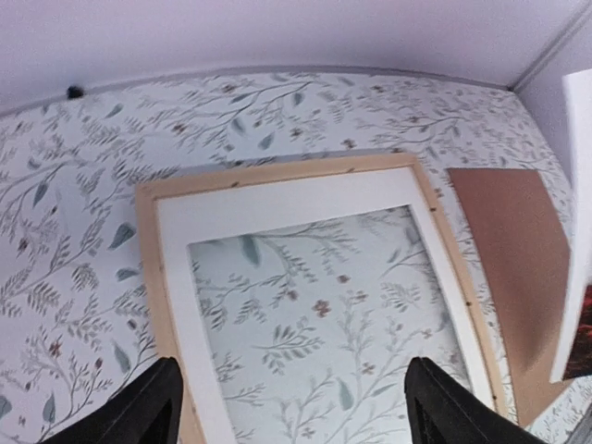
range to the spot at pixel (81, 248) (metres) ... 0.262
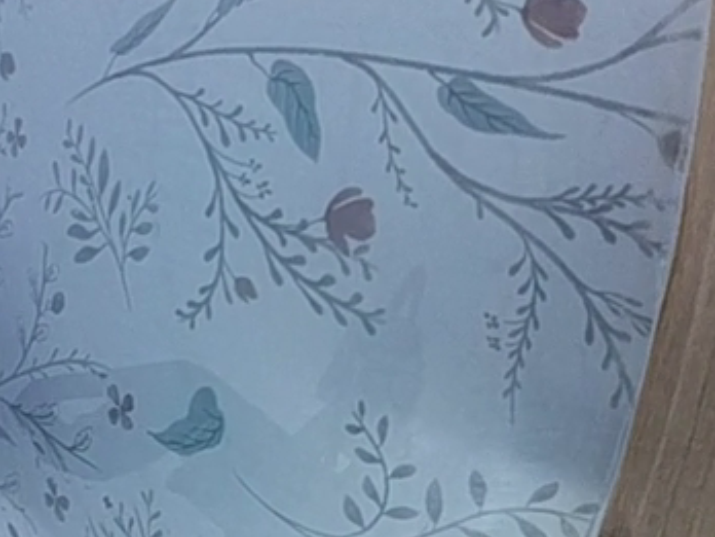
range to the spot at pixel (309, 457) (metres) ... 0.141
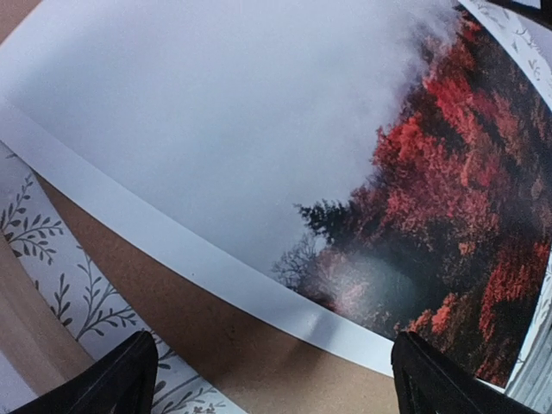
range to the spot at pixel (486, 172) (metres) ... 0.153
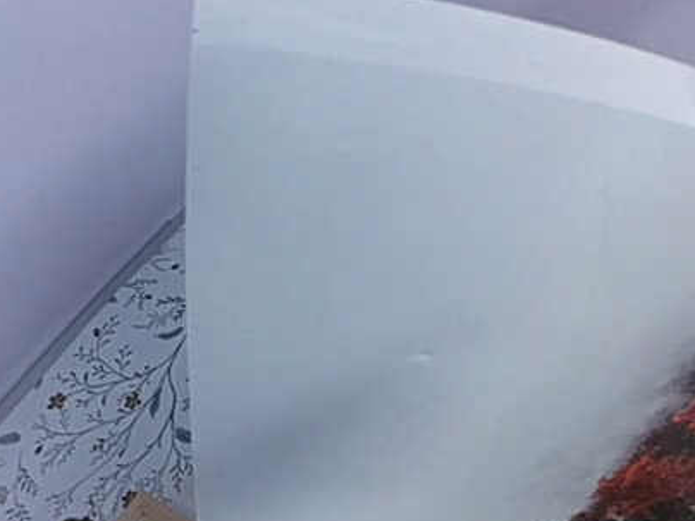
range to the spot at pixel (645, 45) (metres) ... 0.540
